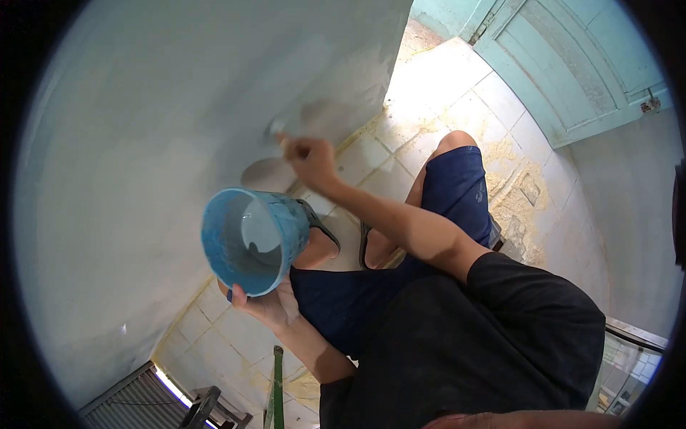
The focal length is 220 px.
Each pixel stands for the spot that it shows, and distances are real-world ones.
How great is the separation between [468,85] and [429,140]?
17.21 inches

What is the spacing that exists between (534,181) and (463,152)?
2.656ft

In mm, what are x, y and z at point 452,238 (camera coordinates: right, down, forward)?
(182, 41, 337)

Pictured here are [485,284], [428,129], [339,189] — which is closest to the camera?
[485,284]

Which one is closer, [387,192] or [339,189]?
[339,189]

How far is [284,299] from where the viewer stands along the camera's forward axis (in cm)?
34.4

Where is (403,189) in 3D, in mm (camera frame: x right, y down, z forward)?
(243, -101, 872)

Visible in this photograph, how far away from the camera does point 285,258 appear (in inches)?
10.22

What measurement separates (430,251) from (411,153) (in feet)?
2.042

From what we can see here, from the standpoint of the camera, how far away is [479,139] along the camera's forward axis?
86.9cm

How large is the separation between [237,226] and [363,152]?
2.145 ft

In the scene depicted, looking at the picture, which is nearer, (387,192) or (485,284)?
(485,284)

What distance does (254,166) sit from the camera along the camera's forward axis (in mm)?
503

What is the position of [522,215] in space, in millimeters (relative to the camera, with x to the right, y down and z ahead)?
(897, 4, 844)

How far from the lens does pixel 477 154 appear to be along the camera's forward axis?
0.471 m

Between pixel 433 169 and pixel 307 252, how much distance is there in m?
0.450

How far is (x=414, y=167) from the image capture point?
0.873 meters

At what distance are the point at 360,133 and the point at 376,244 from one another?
18.80 inches

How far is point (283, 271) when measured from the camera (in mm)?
261

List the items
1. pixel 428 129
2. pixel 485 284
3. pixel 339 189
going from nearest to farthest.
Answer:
pixel 485 284 → pixel 339 189 → pixel 428 129

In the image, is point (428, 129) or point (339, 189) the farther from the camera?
point (428, 129)

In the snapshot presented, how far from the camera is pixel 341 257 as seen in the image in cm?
88.6

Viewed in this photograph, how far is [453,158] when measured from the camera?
1.547ft
